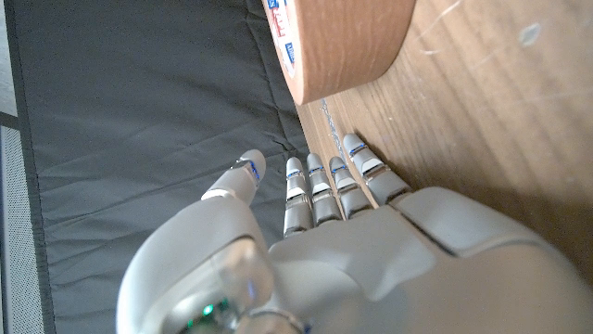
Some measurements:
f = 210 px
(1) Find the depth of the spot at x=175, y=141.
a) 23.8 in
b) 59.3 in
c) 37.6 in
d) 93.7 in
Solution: a) 23.8 in
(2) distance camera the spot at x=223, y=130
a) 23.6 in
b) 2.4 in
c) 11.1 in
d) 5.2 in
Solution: a) 23.6 in
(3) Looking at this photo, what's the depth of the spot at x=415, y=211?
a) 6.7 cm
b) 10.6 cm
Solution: a) 6.7 cm
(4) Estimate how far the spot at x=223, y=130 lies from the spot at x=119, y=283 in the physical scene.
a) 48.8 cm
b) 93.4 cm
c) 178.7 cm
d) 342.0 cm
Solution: a) 48.8 cm
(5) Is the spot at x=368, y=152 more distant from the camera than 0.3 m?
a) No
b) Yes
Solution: a) No
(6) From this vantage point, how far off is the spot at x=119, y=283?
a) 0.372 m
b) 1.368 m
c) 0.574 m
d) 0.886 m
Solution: c) 0.574 m
